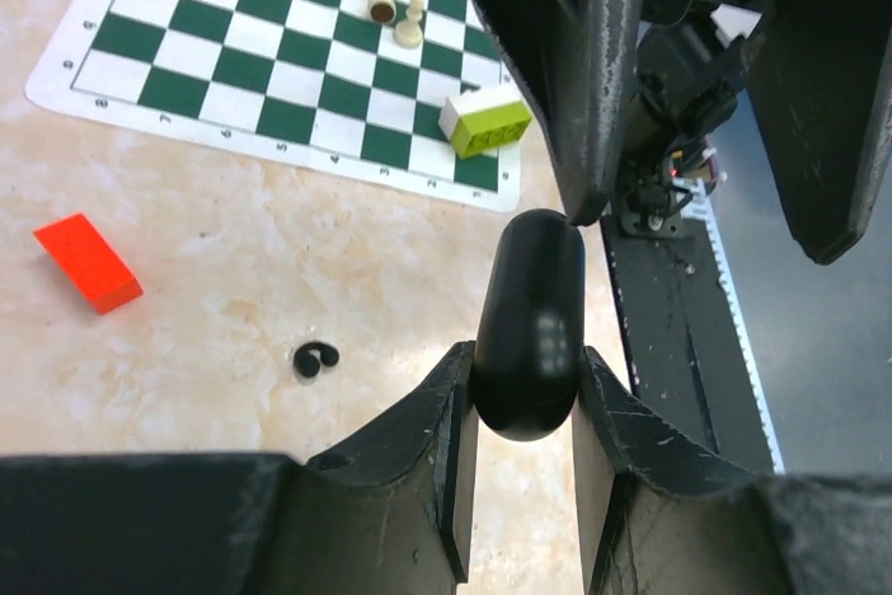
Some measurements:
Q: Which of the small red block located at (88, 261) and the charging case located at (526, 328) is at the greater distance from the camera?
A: the small red block
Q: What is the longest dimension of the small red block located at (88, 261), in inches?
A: Around 2 in, longest side.
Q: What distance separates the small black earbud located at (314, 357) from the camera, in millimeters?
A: The camera is 342 mm from the small black earbud located at (314, 357).
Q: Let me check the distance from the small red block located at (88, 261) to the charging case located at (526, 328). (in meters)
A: ~0.30 m
